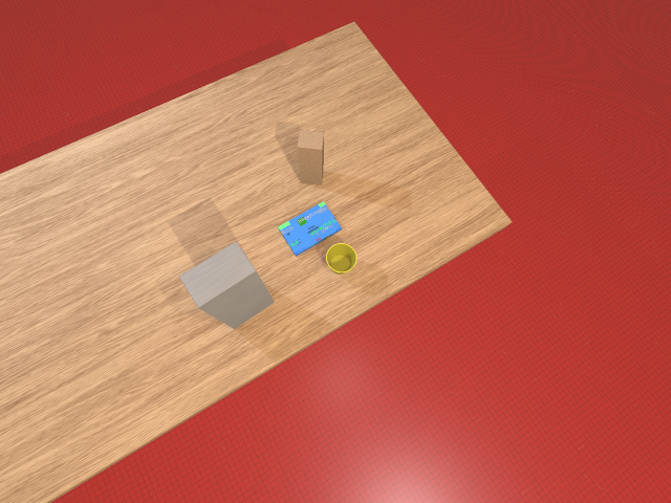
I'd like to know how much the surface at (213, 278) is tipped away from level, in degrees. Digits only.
0
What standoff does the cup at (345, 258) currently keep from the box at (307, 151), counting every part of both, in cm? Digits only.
13
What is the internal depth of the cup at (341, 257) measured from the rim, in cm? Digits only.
4
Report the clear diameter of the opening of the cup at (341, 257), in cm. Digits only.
4
